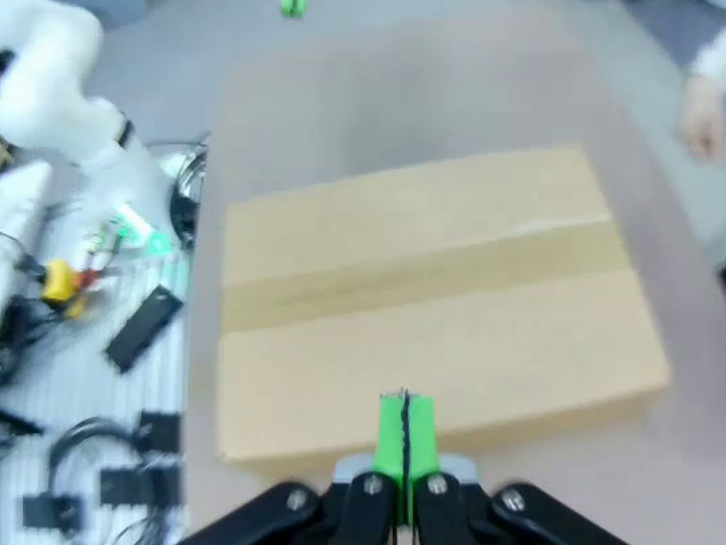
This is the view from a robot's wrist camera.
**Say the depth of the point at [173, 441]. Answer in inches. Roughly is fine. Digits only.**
24

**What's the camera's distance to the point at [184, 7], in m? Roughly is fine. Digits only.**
3.02

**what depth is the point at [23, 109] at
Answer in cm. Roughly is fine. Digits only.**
49

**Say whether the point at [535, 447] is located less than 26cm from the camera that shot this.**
no

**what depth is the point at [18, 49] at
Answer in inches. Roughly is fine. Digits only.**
19

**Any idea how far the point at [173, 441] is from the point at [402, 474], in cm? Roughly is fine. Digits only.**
59

